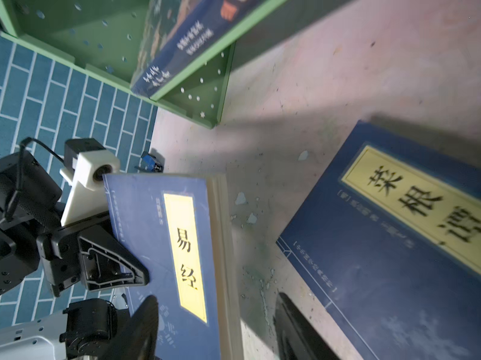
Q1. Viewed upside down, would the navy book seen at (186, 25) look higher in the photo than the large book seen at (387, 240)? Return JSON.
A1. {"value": "no"}

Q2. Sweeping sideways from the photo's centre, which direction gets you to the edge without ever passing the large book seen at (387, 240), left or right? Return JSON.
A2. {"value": "left"}

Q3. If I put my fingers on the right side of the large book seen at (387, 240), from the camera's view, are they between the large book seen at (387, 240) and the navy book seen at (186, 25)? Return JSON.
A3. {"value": "no"}

